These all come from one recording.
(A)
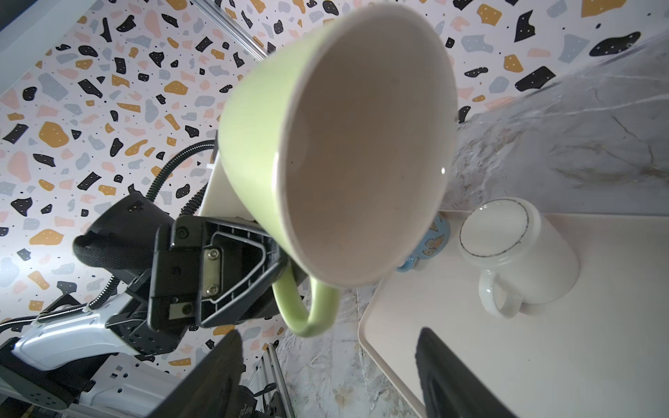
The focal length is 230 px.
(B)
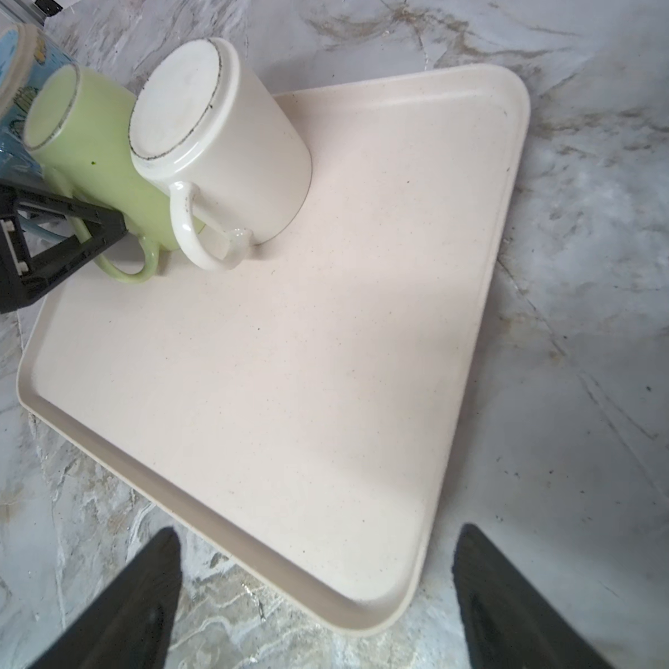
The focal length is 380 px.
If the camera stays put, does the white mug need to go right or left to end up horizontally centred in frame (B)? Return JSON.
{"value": "right"}
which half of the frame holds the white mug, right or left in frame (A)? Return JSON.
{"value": "right"}
